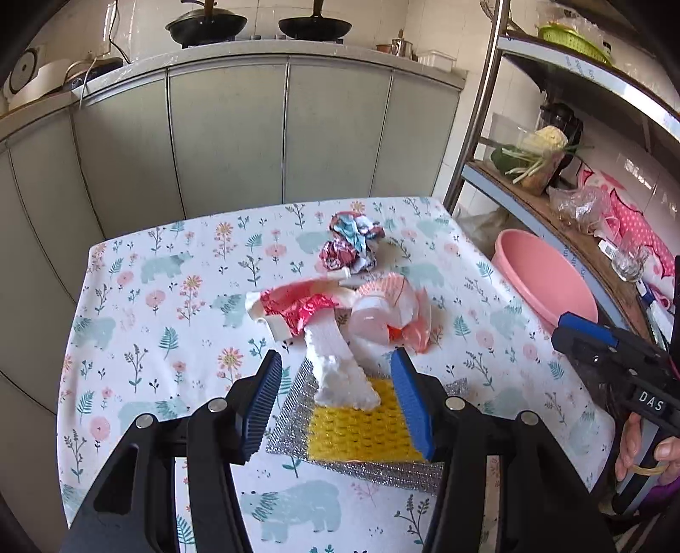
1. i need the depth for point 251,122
roughly 712 mm
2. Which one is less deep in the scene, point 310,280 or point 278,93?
point 310,280
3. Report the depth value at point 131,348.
roughly 169 mm
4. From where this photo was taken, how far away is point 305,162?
roughly 904 mm
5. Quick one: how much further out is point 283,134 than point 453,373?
roughly 590 mm
